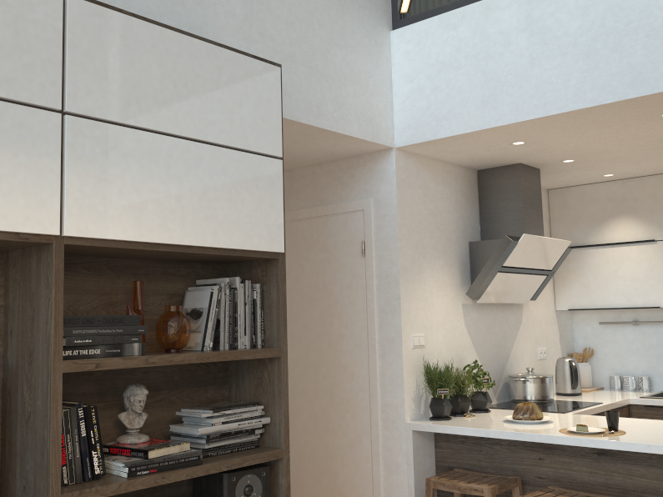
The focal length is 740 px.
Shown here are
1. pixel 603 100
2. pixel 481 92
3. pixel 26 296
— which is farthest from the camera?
pixel 481 92

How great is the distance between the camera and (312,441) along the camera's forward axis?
4.55 m

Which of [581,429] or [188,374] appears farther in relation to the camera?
[581,429]

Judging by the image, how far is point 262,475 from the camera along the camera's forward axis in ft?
9.35

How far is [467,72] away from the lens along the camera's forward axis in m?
4.01

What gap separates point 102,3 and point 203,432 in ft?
5.07

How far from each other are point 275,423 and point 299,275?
5.97 feet

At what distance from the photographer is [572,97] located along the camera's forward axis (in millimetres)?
3629

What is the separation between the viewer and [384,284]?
4.27 metres

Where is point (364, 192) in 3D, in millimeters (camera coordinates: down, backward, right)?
(-335, -4409, 192)

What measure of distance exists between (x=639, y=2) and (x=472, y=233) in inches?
72.6

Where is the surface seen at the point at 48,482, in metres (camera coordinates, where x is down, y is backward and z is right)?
(0.69, -2.16, -0.84)

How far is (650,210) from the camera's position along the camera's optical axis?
539cm

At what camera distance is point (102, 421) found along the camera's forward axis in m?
2.66

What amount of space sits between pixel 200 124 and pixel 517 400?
3133 mm

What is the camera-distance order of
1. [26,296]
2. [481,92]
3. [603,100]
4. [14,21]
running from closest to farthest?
[14,21] < [26,296] < [603,100] < [481,92]

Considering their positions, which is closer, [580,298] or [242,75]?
[242,75]

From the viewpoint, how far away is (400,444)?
4.15m

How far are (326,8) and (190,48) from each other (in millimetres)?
1412

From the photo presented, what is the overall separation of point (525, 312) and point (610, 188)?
3.74 feet

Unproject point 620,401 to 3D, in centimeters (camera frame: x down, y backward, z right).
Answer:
(101, -500, 191)

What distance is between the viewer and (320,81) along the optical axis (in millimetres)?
3811

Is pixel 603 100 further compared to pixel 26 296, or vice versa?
pixel 603 100
